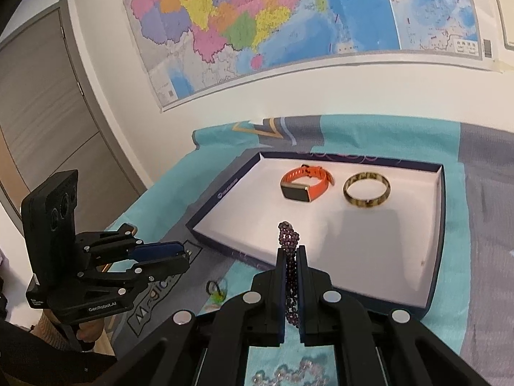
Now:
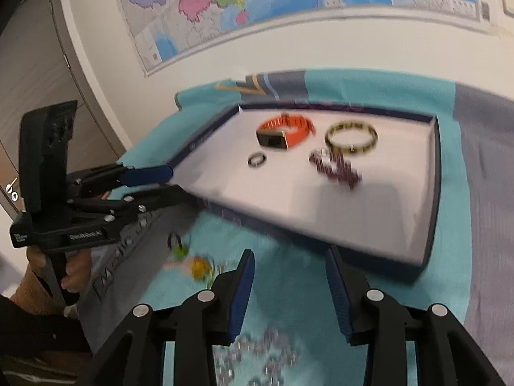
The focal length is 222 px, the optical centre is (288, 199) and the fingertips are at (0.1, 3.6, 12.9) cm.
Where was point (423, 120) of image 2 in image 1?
[430, 169]
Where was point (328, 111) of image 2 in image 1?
[345, 163]
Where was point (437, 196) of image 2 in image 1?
[441, 241]
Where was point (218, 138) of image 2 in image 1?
[242, 186]
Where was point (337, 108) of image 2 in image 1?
[353, 159]
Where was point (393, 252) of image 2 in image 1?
[401, 297]
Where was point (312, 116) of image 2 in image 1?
[331, 167]
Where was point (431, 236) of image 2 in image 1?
[434, 279]
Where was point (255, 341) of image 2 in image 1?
[292, 371]
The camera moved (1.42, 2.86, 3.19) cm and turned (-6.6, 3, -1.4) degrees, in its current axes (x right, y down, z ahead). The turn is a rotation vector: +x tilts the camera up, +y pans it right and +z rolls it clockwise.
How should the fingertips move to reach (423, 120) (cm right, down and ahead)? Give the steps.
Same point in image 1: (430, 169)
Lens distortion: too large to triangulate
Depth by eye ≈ 21.1 cm
Right of the camera ≈ 15.6 cm
Down from the camera ≈ -9.2 cm
Offset = (right, down, depth) − fingertips = (15.6, -9.2, 21.1) − (0.1, 3.6, 12.9) = (15.5, -12.8, 8.2) cm
Would the fingertips close on that exact spot? no
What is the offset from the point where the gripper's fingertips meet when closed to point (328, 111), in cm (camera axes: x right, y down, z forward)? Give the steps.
Same point in image 1: (345, 163)
Lens distortion: too large to triangulate
Depth by eye ≈ 27.3 cm
Right of the camera ≈ 5.2 cm
Down from the camera ≈ -11.5 cm
Offset = (right, down, depth) − fingertips = (5.2, -11.5, 27.3) − (0.1, 3.6, 12.9) = (5.1, -15.1, 14.4) cm
Would the fingertips close on that exact spot? no
